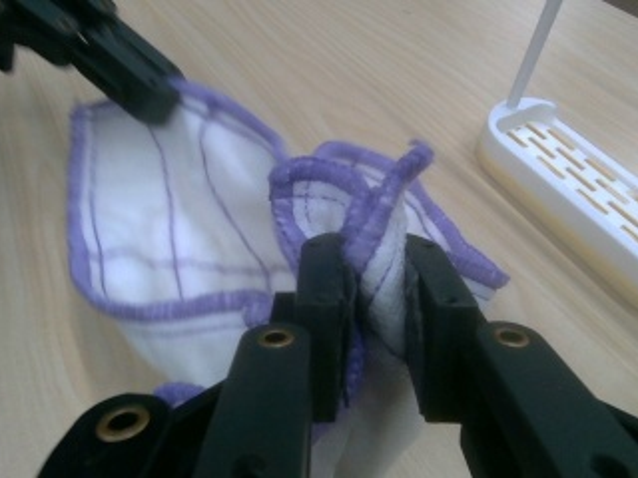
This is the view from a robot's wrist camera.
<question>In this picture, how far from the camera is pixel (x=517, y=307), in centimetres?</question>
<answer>22 centimetres</answer>
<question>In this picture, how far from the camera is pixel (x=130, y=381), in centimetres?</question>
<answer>19 centimetres</answer>
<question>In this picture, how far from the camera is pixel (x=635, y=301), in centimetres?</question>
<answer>22 centimetres</answer>
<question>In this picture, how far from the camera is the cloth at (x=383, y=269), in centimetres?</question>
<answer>9 centimetres</answer>
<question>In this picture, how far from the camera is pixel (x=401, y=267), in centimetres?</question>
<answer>9 centimetres</answer>
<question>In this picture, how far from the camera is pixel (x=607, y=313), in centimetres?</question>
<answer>22 centimetres</answer>
